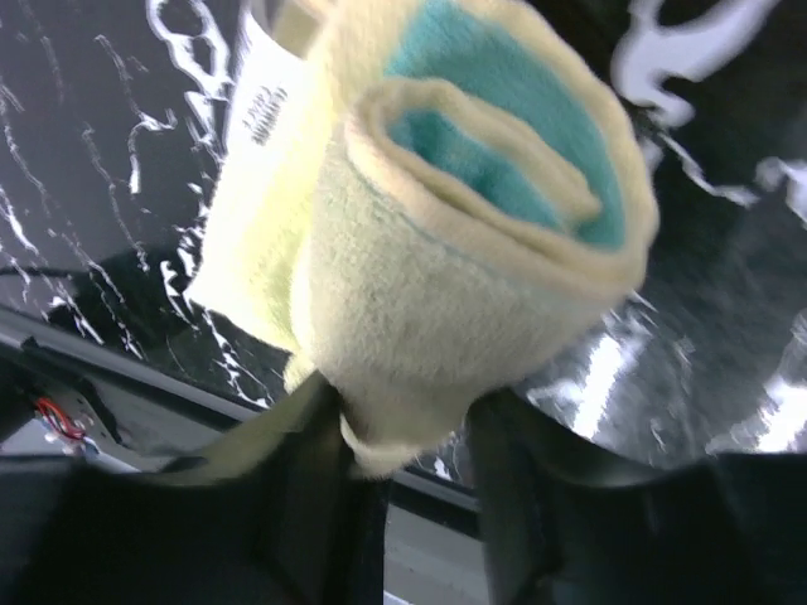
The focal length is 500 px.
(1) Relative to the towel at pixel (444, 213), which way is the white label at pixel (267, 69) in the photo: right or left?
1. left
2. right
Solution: 1
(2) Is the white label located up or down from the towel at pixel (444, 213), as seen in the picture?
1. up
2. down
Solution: 1
